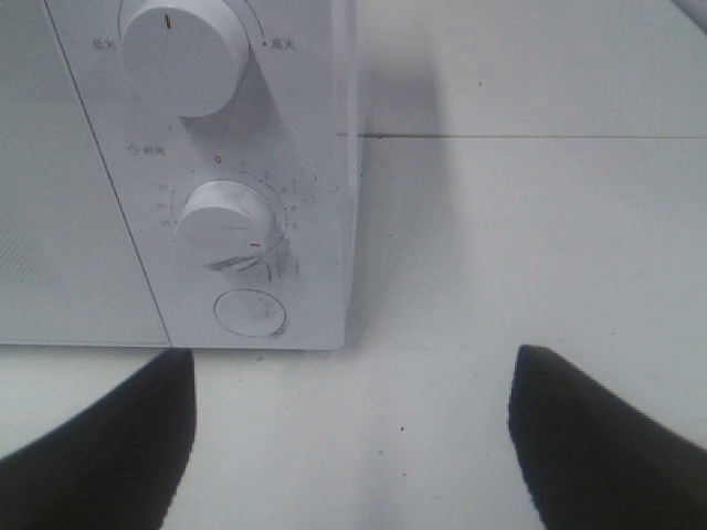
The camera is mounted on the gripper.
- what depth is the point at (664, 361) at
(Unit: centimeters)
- ~31.1 cm
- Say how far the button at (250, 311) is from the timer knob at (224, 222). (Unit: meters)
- ~0.073 m
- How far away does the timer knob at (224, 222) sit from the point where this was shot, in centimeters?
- ~21.8 cm
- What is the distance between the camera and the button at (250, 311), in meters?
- ~0.277 m
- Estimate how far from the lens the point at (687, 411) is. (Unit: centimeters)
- ~28.8 cm
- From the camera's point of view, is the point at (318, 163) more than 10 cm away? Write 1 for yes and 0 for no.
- 1
